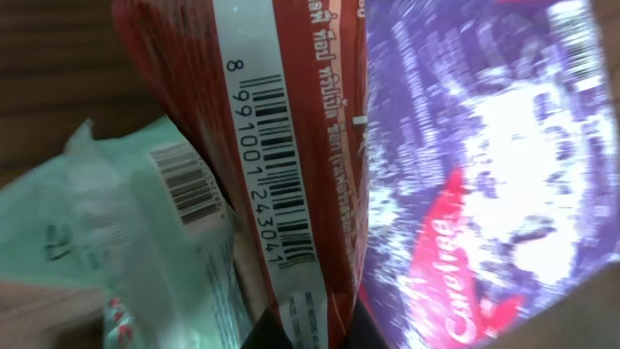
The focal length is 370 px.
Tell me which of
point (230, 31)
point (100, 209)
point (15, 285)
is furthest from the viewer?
point (15, 285)

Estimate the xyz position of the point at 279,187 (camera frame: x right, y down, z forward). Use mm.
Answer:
(-5, 2, 66)

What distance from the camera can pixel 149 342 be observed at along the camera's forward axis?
0.110m

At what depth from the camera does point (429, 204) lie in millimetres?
108

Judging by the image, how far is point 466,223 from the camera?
0.113 m

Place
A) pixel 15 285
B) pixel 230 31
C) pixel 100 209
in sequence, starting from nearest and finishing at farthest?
1. pixel 230 31
2. pixel 100 209
3. pixel 15 285

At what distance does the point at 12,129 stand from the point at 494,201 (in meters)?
0.156

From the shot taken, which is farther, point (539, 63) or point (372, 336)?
point (539, 63)

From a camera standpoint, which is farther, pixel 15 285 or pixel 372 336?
pixel 15 285

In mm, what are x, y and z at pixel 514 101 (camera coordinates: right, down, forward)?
(64, -23, 115)

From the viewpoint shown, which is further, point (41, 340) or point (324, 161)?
point (41, 340)

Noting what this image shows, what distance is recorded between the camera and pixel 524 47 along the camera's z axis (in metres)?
0.115

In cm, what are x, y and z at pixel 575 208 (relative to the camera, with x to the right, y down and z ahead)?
(9.7, 1.3, 13.3)

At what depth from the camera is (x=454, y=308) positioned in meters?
0.113

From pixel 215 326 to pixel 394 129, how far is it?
7.7cm

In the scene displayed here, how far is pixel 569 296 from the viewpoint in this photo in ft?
0.738

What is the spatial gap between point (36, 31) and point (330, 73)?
0.368 ft

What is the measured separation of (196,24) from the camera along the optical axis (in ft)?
0.201

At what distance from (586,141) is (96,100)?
0.174m

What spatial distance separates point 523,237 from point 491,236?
0.015 m

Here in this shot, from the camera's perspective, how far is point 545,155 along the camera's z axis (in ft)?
0.403

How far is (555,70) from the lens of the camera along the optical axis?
12.2 cm

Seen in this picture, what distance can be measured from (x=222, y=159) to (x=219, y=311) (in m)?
0.061
